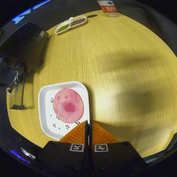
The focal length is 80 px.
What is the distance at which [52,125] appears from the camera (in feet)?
0.58

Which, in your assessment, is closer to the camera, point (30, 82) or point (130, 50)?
point (130, 50)

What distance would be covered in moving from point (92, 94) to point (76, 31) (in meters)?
0.27

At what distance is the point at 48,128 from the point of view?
176 millimetres

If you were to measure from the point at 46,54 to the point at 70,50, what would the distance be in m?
0.13

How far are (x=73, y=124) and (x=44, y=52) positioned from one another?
33.4cm

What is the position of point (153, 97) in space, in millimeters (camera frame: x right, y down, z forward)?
(119, 18, 108)

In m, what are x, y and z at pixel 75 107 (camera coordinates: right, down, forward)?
(-0.026, 0.044, 0.153)

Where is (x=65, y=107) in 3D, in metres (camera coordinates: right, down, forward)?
(-0.050, 0.047, 0.161)

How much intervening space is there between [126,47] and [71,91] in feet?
0.56

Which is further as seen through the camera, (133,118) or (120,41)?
(120,41)

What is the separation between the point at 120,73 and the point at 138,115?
9.9 centimetres

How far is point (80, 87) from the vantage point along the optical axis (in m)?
0.16

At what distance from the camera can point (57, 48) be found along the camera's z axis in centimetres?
23.6

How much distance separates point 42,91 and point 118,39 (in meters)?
0.26

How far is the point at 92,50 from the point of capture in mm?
175

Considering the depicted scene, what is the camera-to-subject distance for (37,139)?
0.699 ft

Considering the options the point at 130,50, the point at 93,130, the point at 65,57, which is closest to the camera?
the point at 93,130

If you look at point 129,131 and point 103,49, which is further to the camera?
point 103,49

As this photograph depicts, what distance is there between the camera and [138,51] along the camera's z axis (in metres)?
0.13

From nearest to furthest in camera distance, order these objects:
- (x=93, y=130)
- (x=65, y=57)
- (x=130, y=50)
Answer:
(x=93, y=130)
(x=130, y=50)
(x=65, y=57)

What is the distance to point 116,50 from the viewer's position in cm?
15.1

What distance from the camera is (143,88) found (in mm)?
119
